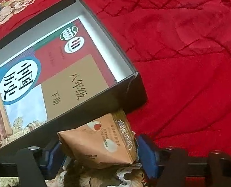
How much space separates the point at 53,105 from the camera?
225 millimetres

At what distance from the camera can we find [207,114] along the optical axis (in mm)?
160

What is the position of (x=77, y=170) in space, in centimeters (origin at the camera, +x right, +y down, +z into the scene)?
(-3.1, 6.6, 16.8)

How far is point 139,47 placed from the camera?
23.7 cm

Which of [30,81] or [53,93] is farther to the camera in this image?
[30,81]

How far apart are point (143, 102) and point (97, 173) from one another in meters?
0.075

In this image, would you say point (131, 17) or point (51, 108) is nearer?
point (51, 108)

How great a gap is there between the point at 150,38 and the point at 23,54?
196 mm

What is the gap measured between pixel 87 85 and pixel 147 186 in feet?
0.405

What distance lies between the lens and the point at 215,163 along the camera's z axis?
0.255 feet

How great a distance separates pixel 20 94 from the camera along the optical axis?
25.6cm

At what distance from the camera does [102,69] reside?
230 millimetres

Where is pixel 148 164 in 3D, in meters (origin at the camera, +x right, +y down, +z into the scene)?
(0.016, 0.034, 0.098)

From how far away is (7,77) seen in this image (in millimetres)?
290

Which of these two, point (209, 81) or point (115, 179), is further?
point (209, 81)

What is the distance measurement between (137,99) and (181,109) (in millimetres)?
39

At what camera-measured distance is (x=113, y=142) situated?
134 millimetres
